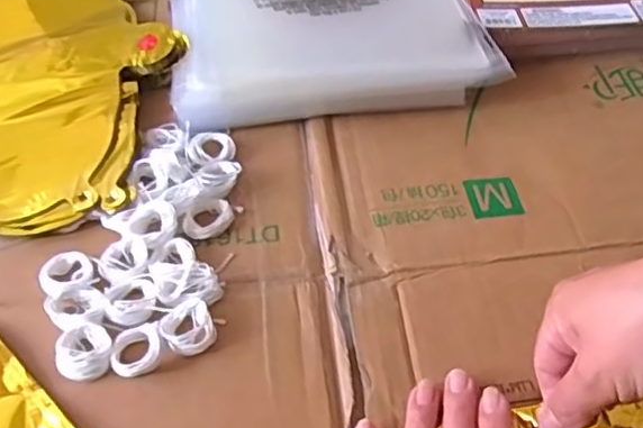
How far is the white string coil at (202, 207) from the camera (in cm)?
42.1
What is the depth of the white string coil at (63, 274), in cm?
38.8
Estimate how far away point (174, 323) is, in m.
0.370
